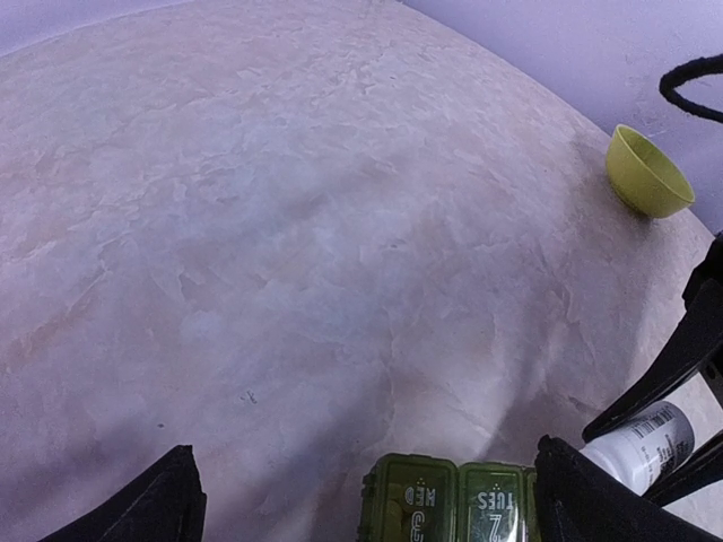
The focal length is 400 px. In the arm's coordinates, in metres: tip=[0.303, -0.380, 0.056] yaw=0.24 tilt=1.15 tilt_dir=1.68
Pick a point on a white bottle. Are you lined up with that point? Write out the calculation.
White bottle: pixel (646, 448)
Going straight down, the gripper lands at: (331, 491)
Error right in the image ~ 0.103 m
Error up in the image ~ -0.004 m
Image right, in the arm's axes = (cos(yaw), sin(yaw)) = (cos(0.24), sin(0.24)) = (0.971, 0.238)
Image up, in the arm's axes = (-sin(yaw), cos(yaw)) = (-0.238, 0.971)
Move = error right * image right + error up * image up = 0.103 * (0.971, 0.238) + (-0.004) * (-0.238, 0.971) = (0.101, 0.021) m
Target = tip + move = (0.303, -0.380) + (0.101, 0.021) = (0.404, -0.359) m
Length of the move = sqrt(0.101**2 + 0.021**2) = 0.103 m
Lined up (within 0.02 m)? 0.103 >= 0.02, so no
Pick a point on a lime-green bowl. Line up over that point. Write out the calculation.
Lime-green bowl: pixel (644, 175)
Going straight down, the gripper lands at: (331, 491)
Error right in the image ~ 0.270 m
Error up in the image ~ 0.230 m
Image right, in the arm's axes = (cos(yaw), sin(yaw)) = (cos(0.24), sin(0.24)) = (0.971, 0.238)
Image up, in the arm's axes = (-sin(yaw), cos(yaw)) = (-0.238, 0.971)
Move = error right * image right + error up * image up = 0.270 * (0.971, 0.238) + 0.230 * (-0.238, 0.971) = (0.207, 0.288) m
Target = tip + move = (0.303, -0.380) + (0.207, 0.288) = (0.510, -0.092) m
Length of the move = sqrt(0.207**2 + 0.288**2) = 0.355 m
Lined up before the move (within 0.02 m)? 0.355 >= 0.02, so no
